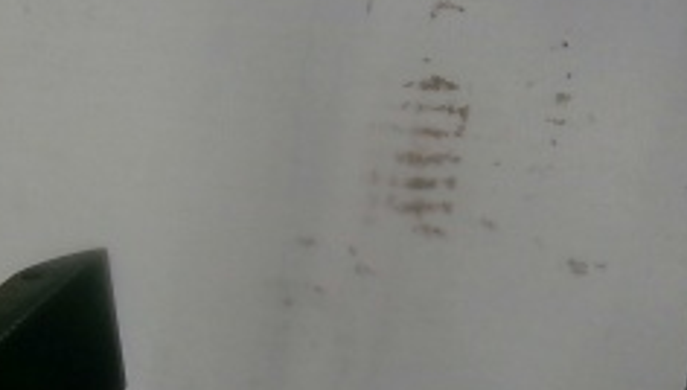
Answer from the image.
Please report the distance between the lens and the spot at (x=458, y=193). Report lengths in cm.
I'd estimate 29.1 centimeters.
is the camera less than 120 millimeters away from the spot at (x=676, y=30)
No.
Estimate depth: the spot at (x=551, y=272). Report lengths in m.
The spot at (x=551, y=272) sits about 0.284 meters away.
